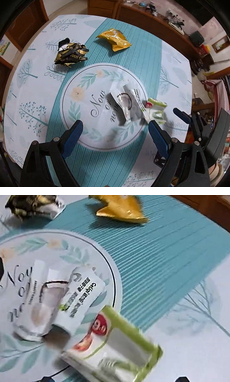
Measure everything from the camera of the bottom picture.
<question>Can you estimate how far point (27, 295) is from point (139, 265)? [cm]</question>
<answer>They're about 12.2 cm apart.</answer>
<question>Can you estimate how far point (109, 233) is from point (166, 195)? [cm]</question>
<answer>They're about 18.0 cm apart.</answer>
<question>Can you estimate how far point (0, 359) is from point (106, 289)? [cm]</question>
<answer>They're about 12.0 cm apart.</answer>
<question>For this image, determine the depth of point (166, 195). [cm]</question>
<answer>Depth: 34.7 cm.</answer>
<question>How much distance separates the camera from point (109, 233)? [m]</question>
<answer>Around 0.252 m.</answer>
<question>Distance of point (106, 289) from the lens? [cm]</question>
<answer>It's 19.6 cm away.</answer>
